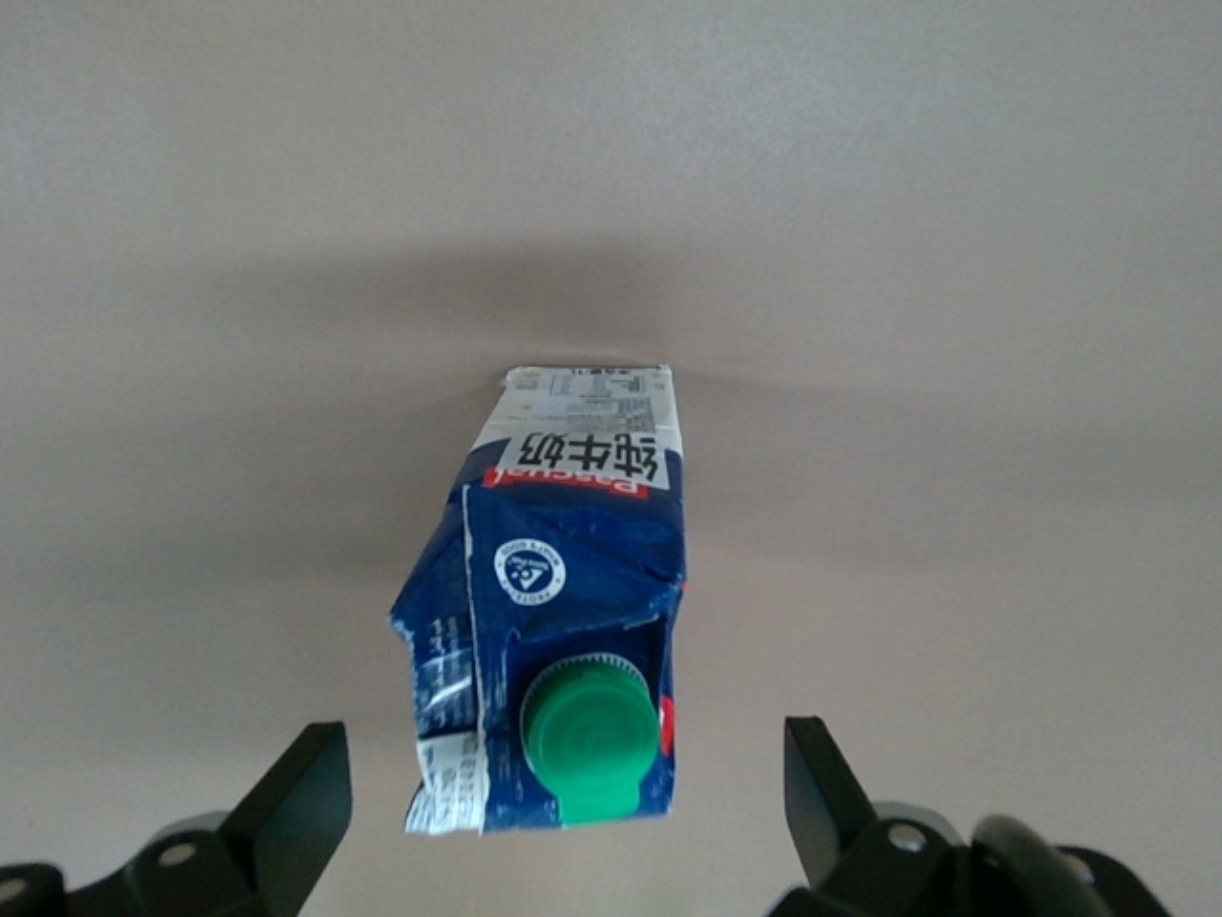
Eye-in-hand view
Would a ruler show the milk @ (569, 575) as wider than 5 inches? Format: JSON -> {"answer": false}
